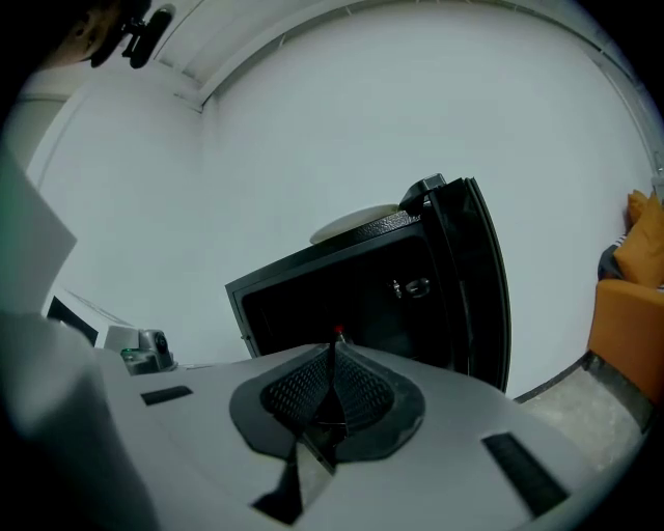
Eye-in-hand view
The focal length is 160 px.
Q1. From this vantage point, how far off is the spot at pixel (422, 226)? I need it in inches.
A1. 6.5 inches.

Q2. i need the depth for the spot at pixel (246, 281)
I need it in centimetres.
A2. 25.4 centimetres.

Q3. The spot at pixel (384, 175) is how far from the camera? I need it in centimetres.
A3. 47.5 centimetres.

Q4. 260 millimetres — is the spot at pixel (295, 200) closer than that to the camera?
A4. No.

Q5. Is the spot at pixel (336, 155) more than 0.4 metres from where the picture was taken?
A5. Yes.

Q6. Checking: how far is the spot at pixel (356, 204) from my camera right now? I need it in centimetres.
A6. 51.9 centimetres.

